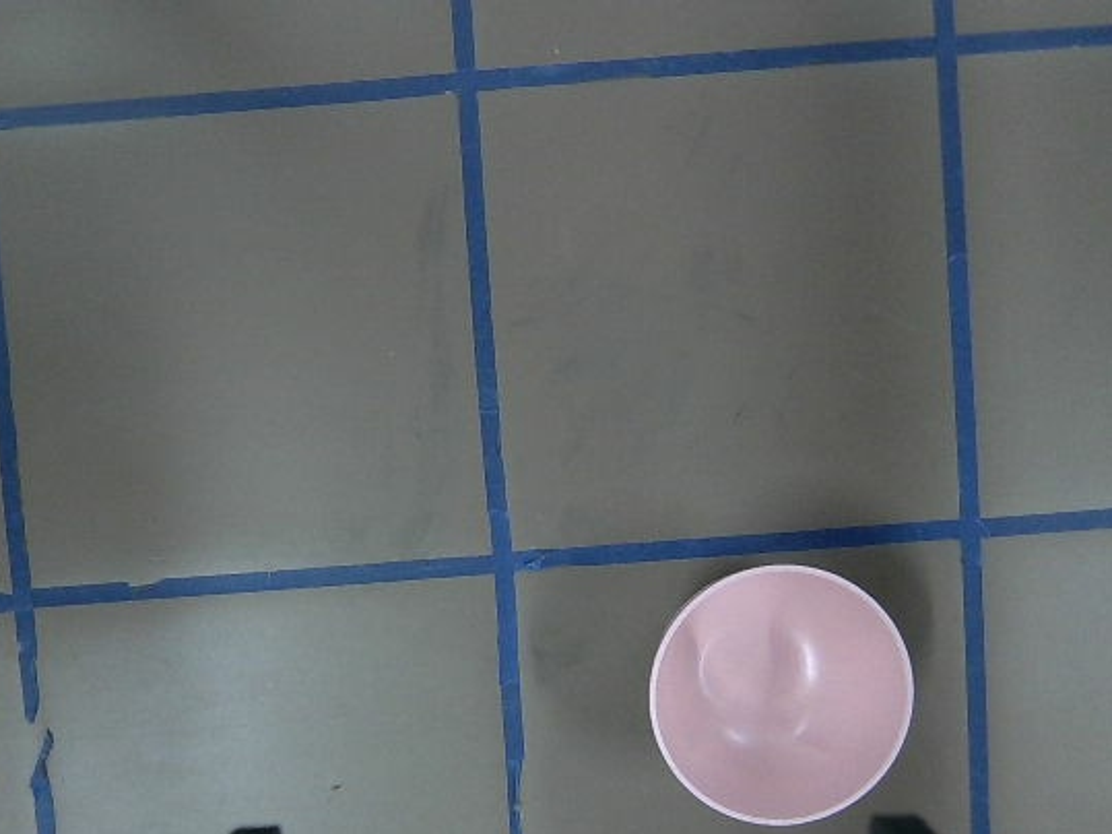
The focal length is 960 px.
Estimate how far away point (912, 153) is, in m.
0.47
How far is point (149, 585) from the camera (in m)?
0.48
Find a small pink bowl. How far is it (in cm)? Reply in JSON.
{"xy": [780, 676], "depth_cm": 48.1}
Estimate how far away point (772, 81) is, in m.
0.47
